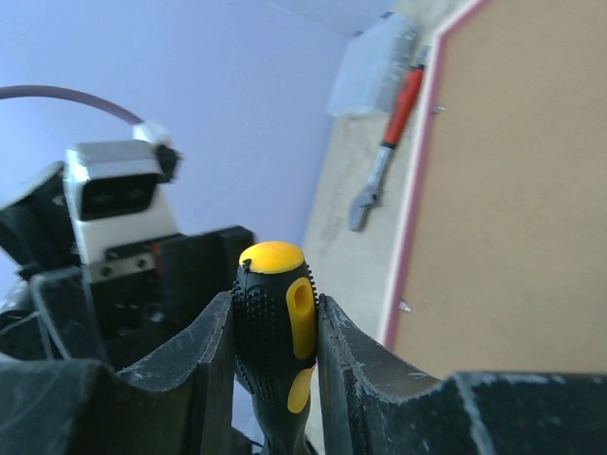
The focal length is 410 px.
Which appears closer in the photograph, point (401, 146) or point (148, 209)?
point (148, 209)

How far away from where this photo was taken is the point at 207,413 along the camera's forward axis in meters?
0.072

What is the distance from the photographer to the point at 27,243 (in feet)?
0.888

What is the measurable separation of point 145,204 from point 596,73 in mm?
298

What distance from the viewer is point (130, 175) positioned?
0.208m

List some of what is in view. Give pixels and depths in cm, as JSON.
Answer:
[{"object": "box", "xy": [372, 66], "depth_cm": 61.6}]

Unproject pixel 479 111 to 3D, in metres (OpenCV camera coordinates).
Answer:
(0.164, -0.108, 0.392)

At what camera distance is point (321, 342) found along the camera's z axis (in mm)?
122

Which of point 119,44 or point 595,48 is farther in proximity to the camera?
point 119,44

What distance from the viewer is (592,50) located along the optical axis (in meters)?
0.284

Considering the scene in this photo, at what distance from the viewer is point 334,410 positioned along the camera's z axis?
9.4cm

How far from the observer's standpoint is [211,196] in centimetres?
80.5

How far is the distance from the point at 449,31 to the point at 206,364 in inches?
20.40

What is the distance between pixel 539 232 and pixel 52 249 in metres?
0.334

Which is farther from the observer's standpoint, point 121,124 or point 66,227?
point 121,124

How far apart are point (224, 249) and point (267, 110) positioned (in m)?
0.632

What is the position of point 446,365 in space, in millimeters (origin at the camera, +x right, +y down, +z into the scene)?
(116, 113, 339)

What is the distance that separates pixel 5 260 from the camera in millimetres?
702
